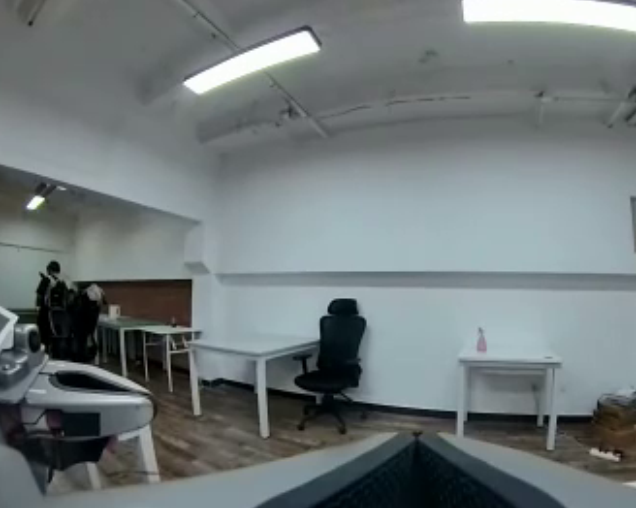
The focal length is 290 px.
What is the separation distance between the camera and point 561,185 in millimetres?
1816

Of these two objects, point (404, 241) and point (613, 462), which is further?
point (404, 241)

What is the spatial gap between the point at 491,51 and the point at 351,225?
74.14 inches

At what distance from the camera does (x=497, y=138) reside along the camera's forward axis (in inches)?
85.12

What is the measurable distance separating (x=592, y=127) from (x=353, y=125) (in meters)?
2.24

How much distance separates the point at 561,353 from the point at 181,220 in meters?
4.20

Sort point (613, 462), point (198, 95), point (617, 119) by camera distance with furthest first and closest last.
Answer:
point (198, 95) → point (617, 119) → point (613, 462)

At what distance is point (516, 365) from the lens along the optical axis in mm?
1511

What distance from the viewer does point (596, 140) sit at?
1687 millimetres

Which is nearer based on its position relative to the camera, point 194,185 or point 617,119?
point 617,119

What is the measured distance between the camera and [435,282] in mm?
2339

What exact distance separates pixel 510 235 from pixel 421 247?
766mm

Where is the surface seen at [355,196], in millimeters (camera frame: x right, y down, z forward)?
(341, -546, 2794)

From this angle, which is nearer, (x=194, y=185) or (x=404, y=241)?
(x=404, y=241)

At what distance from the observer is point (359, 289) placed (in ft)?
8.91

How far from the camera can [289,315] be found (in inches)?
121.98

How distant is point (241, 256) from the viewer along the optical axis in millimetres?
3467

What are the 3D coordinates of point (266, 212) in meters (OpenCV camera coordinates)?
(-0.561, -0.452, 3.354)

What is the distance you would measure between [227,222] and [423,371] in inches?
109.46

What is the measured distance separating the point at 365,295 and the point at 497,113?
2071 mm

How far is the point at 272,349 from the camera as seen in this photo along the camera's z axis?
2.29 meters

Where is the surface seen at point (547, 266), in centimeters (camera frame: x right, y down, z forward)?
(176.1, 4.3, 179.2)

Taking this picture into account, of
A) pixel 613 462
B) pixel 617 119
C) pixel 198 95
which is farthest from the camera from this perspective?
pixel 198 95
